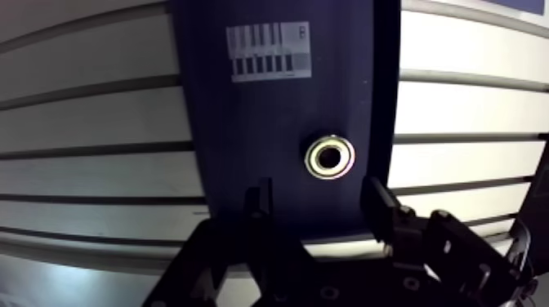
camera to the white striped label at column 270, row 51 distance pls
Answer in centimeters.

18.5 centimeters

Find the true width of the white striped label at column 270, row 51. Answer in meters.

0.050 meters

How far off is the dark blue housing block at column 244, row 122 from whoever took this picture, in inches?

8.2 inches

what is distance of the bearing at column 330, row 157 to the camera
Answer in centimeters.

21.7 centimeters

